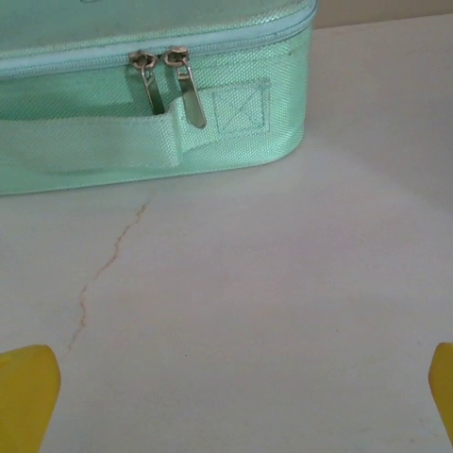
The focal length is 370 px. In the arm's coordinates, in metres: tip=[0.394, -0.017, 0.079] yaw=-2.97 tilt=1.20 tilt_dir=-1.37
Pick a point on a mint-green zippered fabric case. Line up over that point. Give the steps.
Mint-green zippered fabric case: pixel (113, 104)
Where the gripper would land: (254, 431)
Gap right in the picture ≈ -0.065 m
Gap up in the picture ≈ 0.136 m
Picture right, in the arm's axes = (cos(yaw), sin(yaw)) = (cos(-2.97), sin(-2.97)) = (-0.985, -0.171)
Picture up, in the arm's axes = (-sin(yaw), cos(yaw)) = (0.171, -0.985)
Move = gap right × picture right + gap up × picture up = -0.065 × (-0.985, -0.171) + 0.136 × (0.171, -0.985) = (0.087, -0.123) m
Target = tip + move = (0.394, -0.017) + (0.087, -0.123) = (0.481, -0.140) m
Length of the move = √(0.087² + (-0.123)²) = 0.151 m
Lined up before moving (within 0.02 m)? 0.151 ≥ 0.02, so no
